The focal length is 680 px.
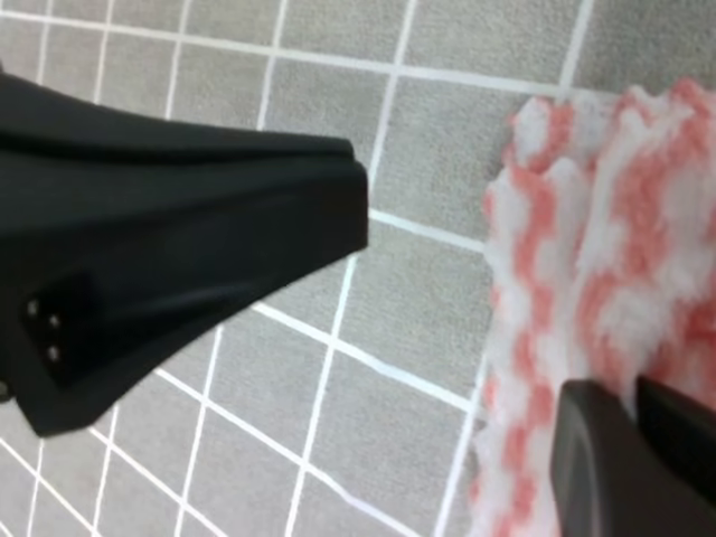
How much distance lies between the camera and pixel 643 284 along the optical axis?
0.118 metres

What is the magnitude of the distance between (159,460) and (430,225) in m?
0.138

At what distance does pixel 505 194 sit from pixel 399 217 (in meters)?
0.037

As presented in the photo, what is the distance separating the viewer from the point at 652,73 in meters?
0.141

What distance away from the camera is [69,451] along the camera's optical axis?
28.2cm

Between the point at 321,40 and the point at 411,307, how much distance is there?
8.2 centimetres

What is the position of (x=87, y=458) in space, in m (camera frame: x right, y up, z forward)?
(-0.103, -0.068, 0.274)

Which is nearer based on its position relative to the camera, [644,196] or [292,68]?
[644,196]

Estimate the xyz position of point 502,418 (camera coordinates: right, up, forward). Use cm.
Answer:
(3.6, -3.0, 15.5)

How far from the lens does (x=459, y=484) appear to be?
0.170 meters

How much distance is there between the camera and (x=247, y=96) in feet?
0.711

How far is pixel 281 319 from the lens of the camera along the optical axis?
0.208 metres

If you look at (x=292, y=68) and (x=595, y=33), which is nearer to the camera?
(x=595, y=33)

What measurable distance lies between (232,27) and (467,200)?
106 millimetres

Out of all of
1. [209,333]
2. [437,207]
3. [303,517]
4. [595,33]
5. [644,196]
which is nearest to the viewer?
[644,196]

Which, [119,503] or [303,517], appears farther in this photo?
[119,503]

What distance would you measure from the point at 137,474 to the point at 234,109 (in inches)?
5.43

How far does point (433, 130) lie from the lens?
17.4cm

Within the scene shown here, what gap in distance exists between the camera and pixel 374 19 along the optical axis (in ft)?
0.609

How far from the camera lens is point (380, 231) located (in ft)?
0.603

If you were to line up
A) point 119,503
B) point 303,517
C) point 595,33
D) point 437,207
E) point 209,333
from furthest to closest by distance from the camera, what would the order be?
point 119,503
point 209,333
point 303,517
point 437,207
point 595,33

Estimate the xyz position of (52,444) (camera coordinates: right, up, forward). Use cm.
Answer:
(-12.4, -6.6, 29.1)

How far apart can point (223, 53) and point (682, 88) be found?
0.473ft
